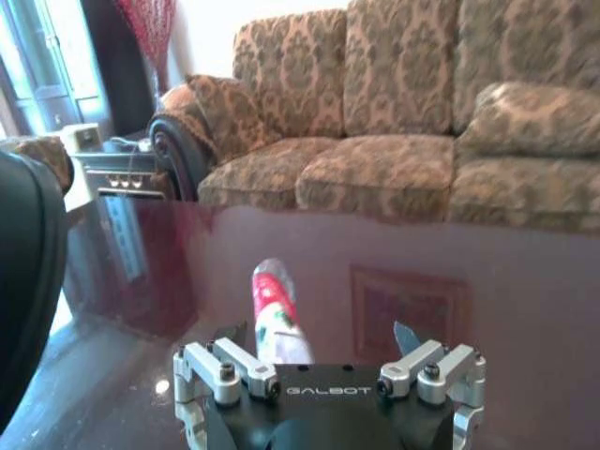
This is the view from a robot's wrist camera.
How much distance separates the camera from the surface at (155, 35) (m)? Answer: 2.34 meters.
Estimate the camera's range to the counter at (450, 310). (in m) Answer: 0.44 meters.
How far is the surface at (98, 180) from where the picture was taken (m)? Answer: 2.03 meters.
Depth reading at the surface at (462, 214) (m)? Answer: 0.95 meters.
Camera distance of the surface at (347, 138) (m)? Answer: 1.66 meters.
Please compare the surface at (444, 133) and the surface at (162, 76) and say which is nearer to the camera. Answer: The surface at (444, 133).
From the camera, how far is the surface at (97, 419) (m)? Answer: 0.37 meters.
